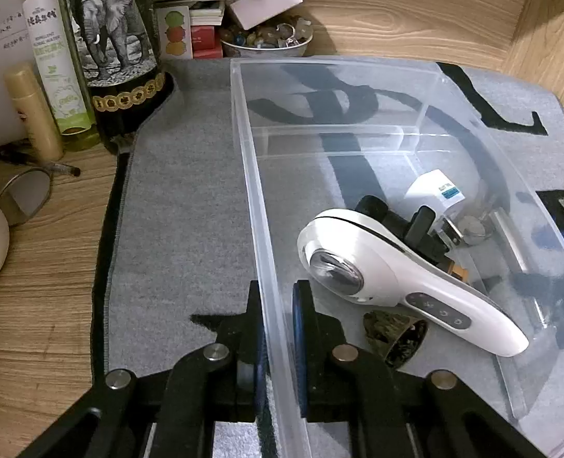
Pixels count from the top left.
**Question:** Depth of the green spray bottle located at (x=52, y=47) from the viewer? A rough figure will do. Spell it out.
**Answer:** seventeen centimetres

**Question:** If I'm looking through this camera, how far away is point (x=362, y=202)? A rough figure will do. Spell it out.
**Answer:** eighteen centimetres

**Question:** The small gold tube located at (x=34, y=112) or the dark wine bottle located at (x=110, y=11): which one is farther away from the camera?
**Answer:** the small gold tube

